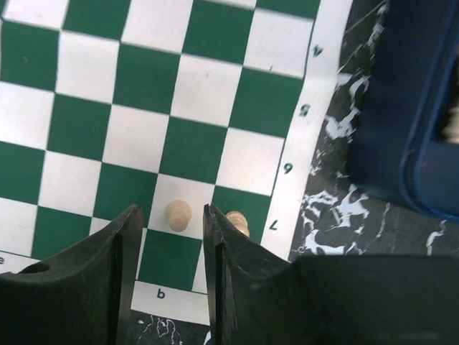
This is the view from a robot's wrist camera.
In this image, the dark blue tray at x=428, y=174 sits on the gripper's right.
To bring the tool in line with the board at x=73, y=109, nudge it left.
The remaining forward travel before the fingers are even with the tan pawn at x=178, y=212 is 2.7 cm.
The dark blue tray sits 19.3 cm from the camera.
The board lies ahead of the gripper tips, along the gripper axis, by 7.5 cm.
